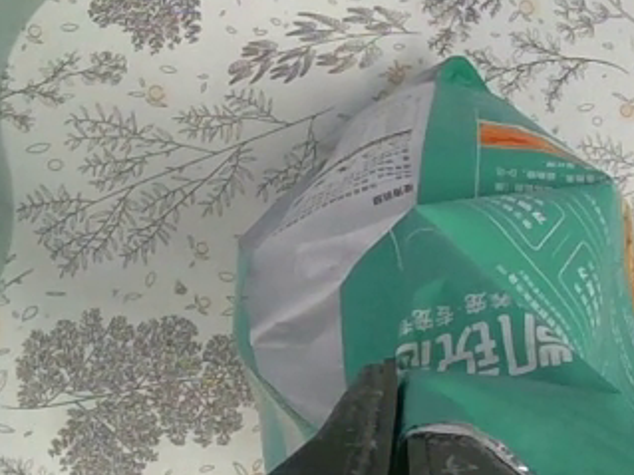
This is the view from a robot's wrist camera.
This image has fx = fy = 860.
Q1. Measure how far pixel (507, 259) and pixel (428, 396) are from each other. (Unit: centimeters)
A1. 8 centimetres

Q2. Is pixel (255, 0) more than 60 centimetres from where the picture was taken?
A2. no

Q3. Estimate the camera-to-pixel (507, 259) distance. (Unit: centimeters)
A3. 20 centimetres

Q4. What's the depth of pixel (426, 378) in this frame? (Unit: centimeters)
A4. 13 centimetres

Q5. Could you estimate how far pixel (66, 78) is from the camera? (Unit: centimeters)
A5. 45 centimetres

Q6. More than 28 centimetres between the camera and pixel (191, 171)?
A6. yes

